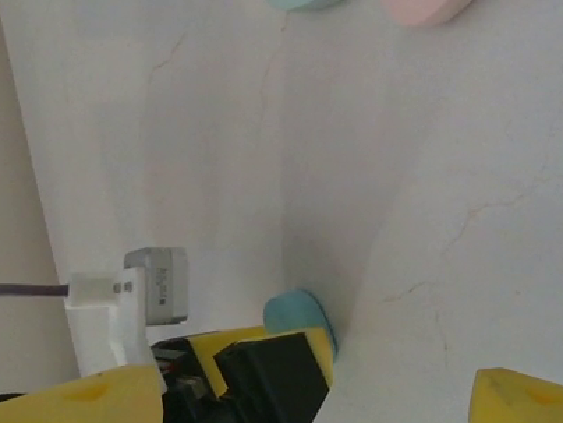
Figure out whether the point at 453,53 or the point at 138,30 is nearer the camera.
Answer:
Looks like the point at 453,53.
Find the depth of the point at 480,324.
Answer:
Roughly 10.5in from the viewpoint.
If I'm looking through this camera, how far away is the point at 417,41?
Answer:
The depth is 10.3in.
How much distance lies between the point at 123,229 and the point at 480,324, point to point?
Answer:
approx 16.5in
